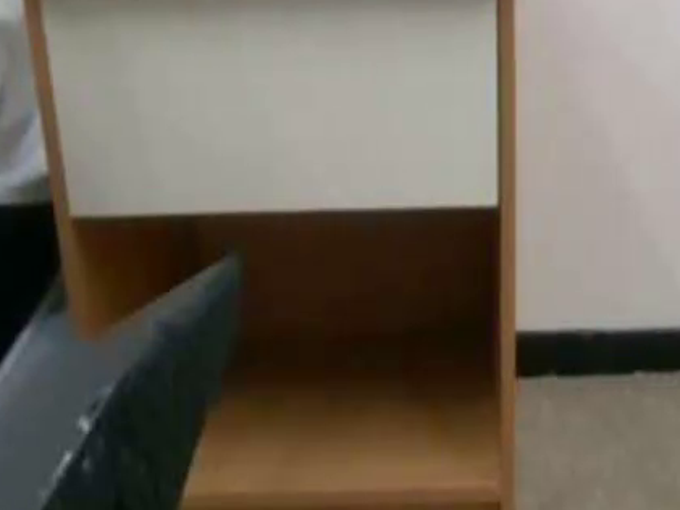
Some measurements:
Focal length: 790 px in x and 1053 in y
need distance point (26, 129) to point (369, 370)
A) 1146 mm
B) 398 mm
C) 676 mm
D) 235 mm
B
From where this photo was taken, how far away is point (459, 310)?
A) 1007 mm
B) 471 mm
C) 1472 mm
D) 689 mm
A
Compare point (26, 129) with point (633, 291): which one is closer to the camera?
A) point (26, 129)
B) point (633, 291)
A
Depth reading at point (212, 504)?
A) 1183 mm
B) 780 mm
B
